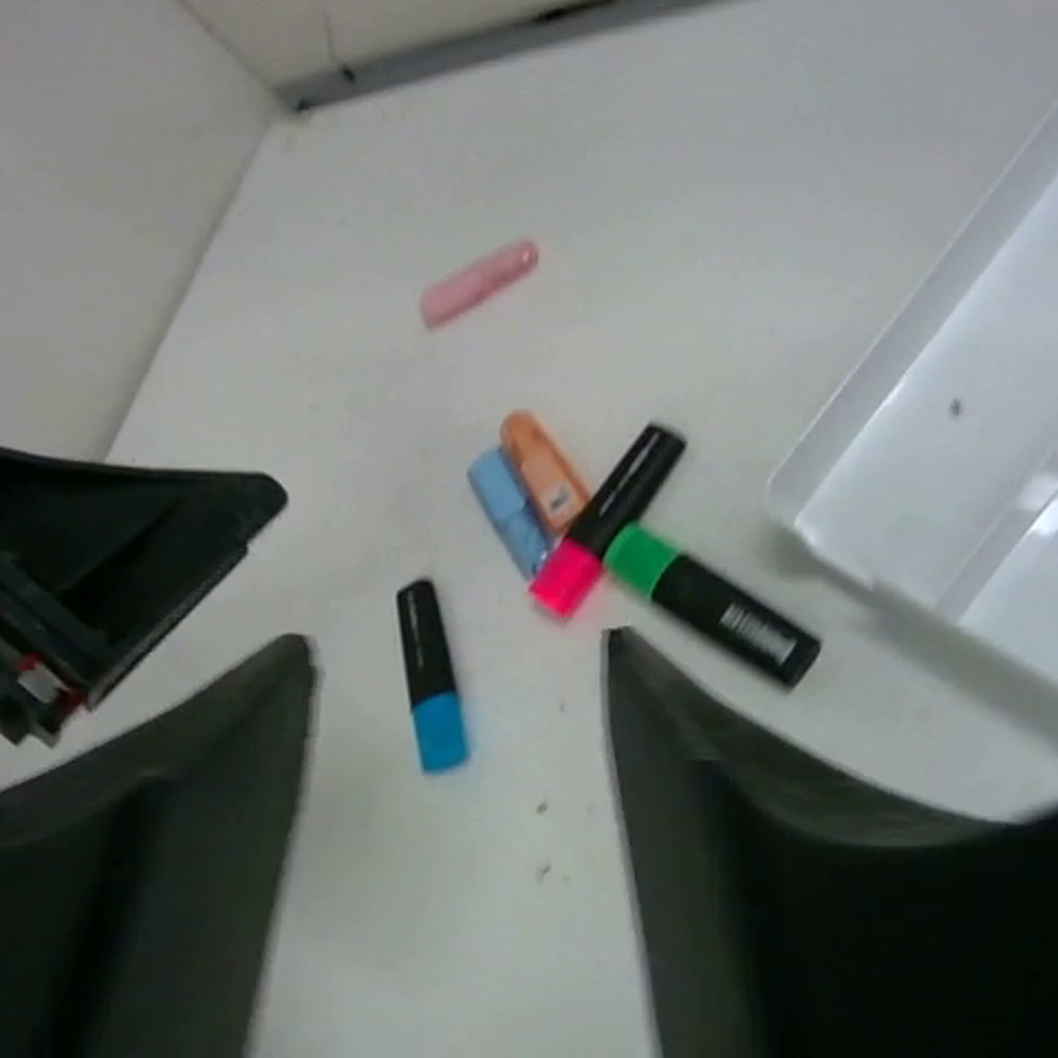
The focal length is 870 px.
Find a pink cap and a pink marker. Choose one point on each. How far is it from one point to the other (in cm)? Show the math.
Pink cap: at (569, 571), depth ≈ 42.0 cm
Pink marker: at (492, 274), depth ≈ 54.3 cm
Difference in the image plane ≈ 18.4 cm
Depth difference = 54.3 - 42.0 = 12.3 cm
Total distance = √(difference in the image plane² + depth difference²) = √(18.4² + 12.3²) = 22.1 cm
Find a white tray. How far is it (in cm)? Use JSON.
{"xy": [992, 474], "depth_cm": 33.9}
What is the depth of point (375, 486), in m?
0.545
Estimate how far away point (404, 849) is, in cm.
43.1
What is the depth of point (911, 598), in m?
0.311
